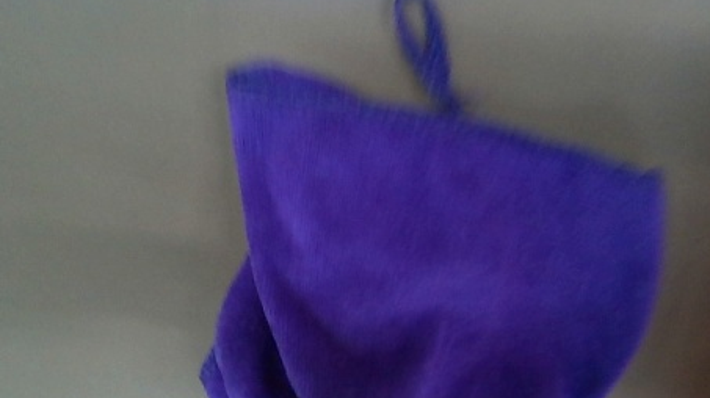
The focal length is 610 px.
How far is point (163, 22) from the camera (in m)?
0.193
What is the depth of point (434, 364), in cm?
21.4
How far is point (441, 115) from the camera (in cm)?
20.2
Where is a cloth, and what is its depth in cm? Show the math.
Position in the image: (439, 301)
Edges: (247, 241), (655, 277)
Size in pixels = √((655 - 247)² + (277 - 241)²) = 410 px
Real size ≈ 14.9 cm
Distance = focal length × real size / size in pixels = 610 × 14.9 / 410 = 22.2 cm
